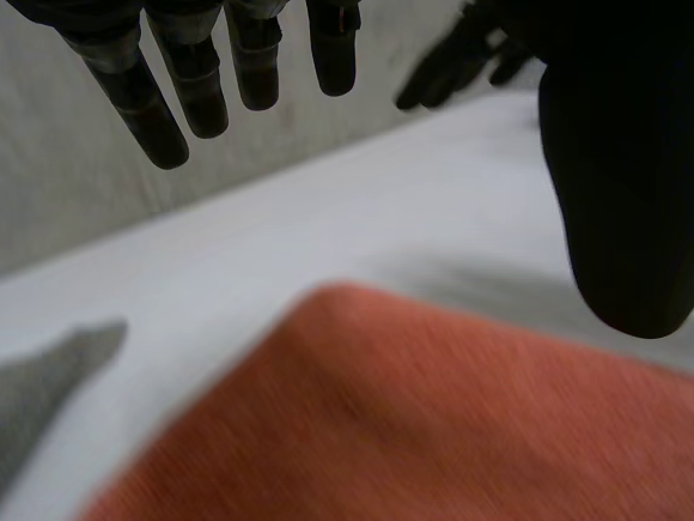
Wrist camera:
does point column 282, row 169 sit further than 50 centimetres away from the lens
yes
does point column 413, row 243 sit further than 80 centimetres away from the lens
no
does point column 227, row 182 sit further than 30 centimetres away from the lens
yes
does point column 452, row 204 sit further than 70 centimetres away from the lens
no
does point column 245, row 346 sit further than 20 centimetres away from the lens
yes
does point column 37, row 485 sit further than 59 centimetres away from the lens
no
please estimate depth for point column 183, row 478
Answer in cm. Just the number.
19.5
